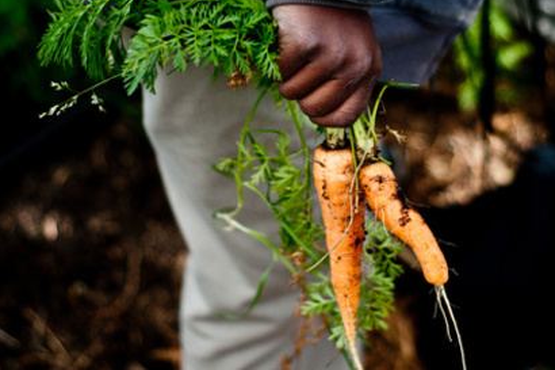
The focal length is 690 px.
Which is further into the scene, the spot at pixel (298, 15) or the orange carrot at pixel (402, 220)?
Ranking the spot at pixel (298, 15) and the orange carrot at pixel (402, 220) by depth, the farther comes out as the orange carrot at pixel (402, 220).
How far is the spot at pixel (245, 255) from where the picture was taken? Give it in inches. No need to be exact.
The depth of the spot at pixel (245, 255) is 25 in.
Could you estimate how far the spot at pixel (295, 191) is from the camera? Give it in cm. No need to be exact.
The range from the camera to the spot at pixel (295, 191) is 52 cm.
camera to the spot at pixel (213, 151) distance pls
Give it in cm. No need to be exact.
The spot at pixel (213, 151) lies at roughly 57 cm from the camera.
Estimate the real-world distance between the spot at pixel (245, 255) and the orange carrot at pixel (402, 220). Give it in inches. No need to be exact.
The distance from the spot at pixel (245, 255) to the orange carrot at pixel (402, 220) is 7 in.
